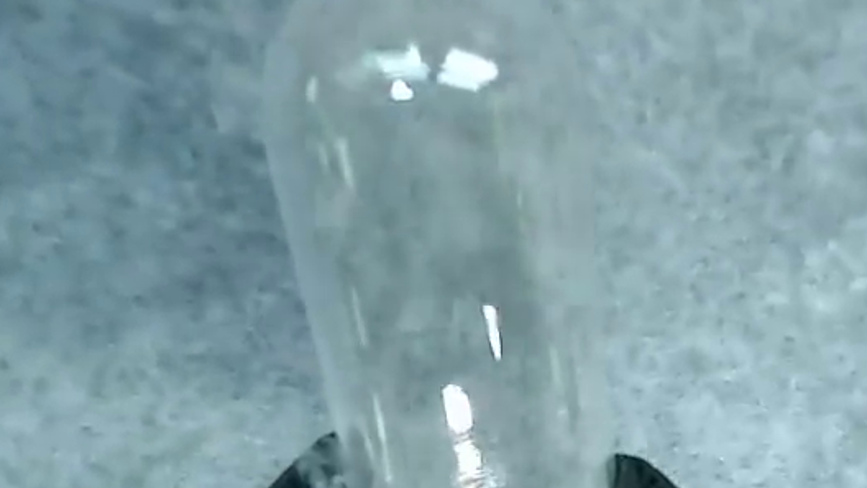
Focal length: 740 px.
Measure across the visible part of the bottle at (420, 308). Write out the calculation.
Real size ≈ 4.9 cm
Edges: (311, 324), (595, 283)
Size in pixels = √((595 - 311)² + (324 - 283)²) = 287 px
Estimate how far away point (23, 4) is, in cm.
10.7
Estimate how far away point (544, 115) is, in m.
0.110
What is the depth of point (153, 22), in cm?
10.9
